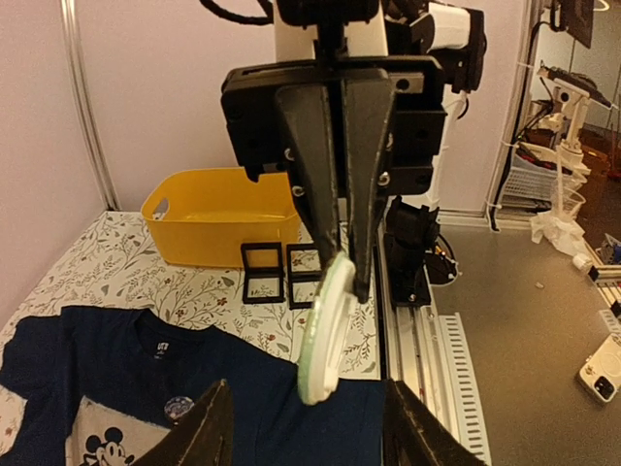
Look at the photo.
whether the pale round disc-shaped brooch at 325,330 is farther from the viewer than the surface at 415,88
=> No.
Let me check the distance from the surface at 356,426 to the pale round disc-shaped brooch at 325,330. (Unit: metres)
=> About 0.356 metres apart.
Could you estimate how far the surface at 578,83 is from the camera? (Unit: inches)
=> Roughly 18.2 inches.
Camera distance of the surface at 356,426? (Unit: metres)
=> Around 0.358 metres.
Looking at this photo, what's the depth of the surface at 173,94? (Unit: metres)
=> It's roughly 0.674 metres from the lens.
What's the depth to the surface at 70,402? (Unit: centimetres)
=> 34.3 centimetres from the camera.
